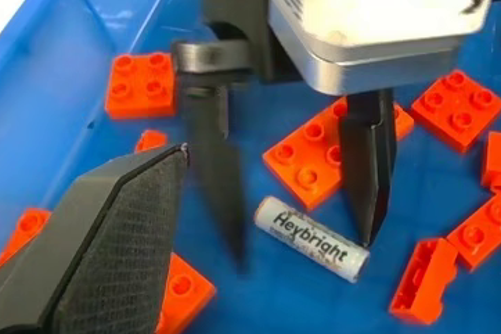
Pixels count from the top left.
- Before I go further, how long is the white cylindrical battery in meters?
- 0.046 m
- How wide do my fingers need to spread to hold the white cylindrical battery in meters?
- 0.013 m
- Ranking the orange brick near column 141, row 78 and the white cylindrical battery by distance from the camera, which comes out farther?
- the orange brick
